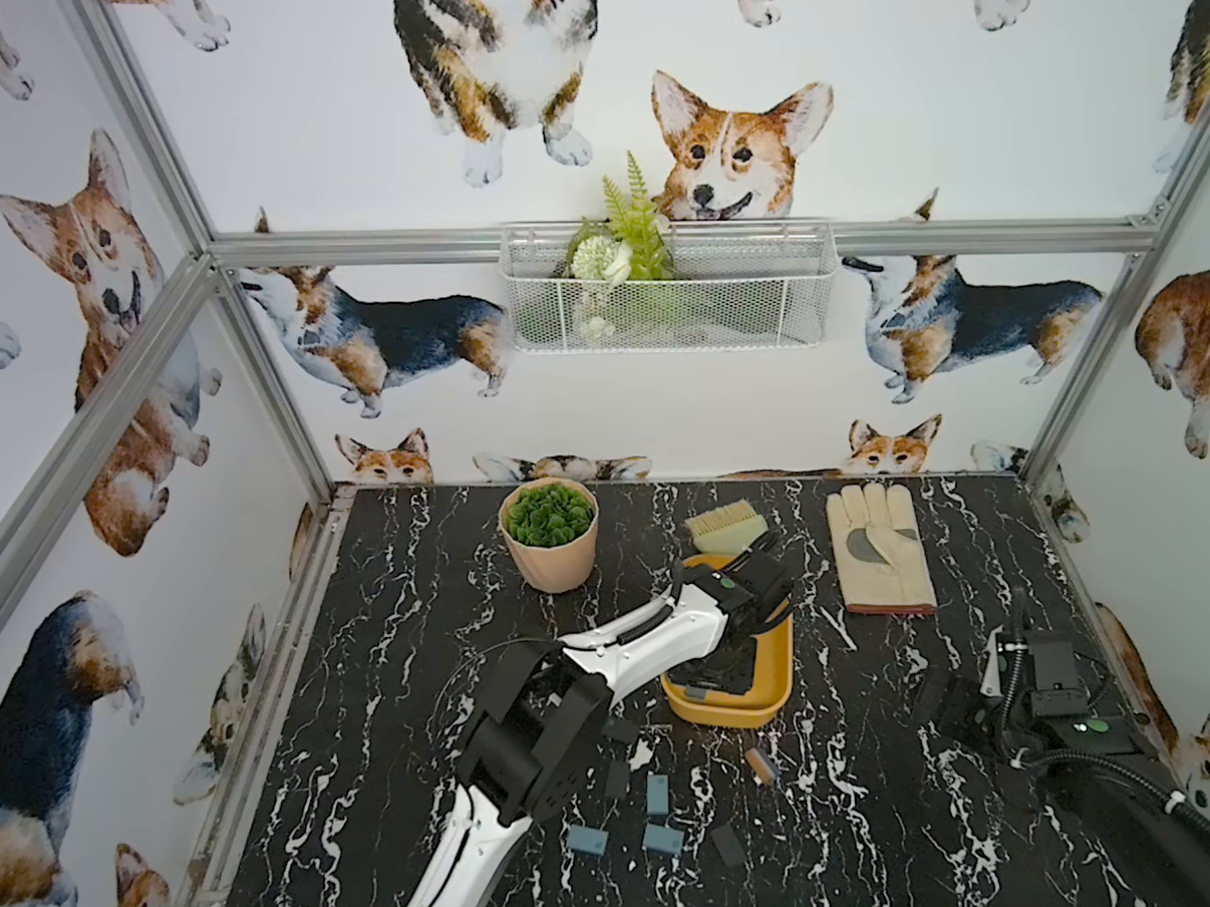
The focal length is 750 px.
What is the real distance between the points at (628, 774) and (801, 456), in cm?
61.2
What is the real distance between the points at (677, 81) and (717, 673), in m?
0.662
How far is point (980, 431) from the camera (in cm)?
122.6
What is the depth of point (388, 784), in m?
0.916
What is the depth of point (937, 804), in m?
0.901
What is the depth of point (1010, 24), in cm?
79.5
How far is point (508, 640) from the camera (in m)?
1.051
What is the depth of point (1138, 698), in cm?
103.5
